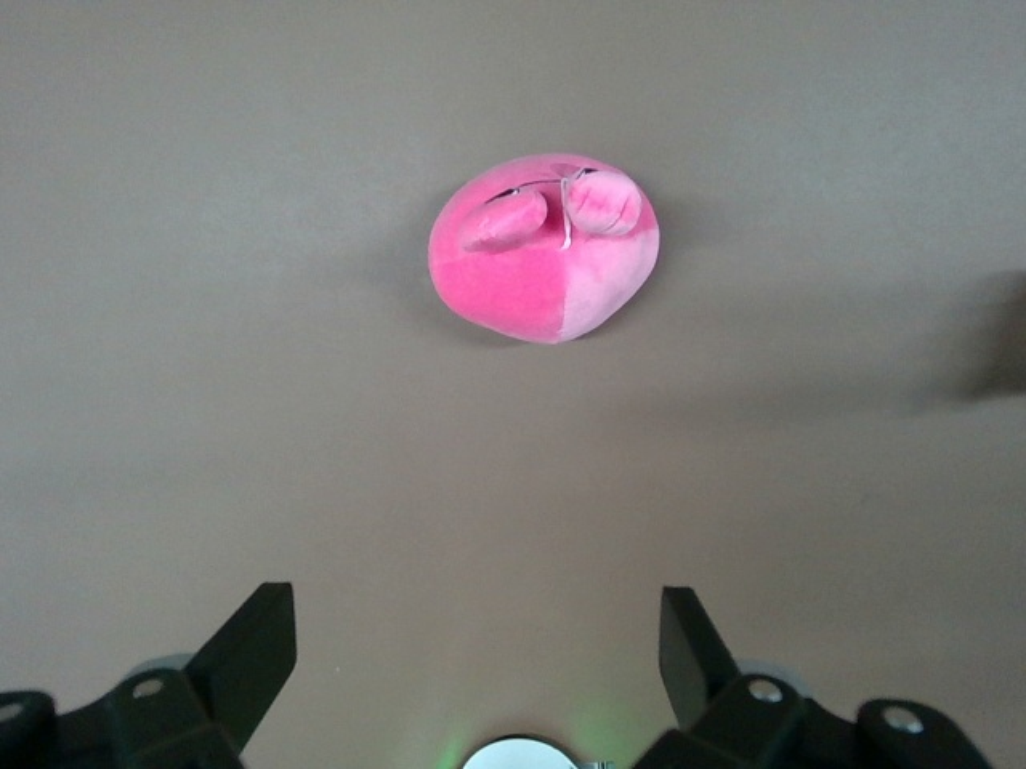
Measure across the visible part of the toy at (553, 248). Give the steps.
Actual size ≈ 16.9 cm
Edges: (443, 208), (643, 281)
Size in pixels = √((643 - 443)² + (281 - 208)²) = 213 px
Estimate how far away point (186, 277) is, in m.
0.589
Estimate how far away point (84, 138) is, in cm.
56.6
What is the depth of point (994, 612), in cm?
62.5
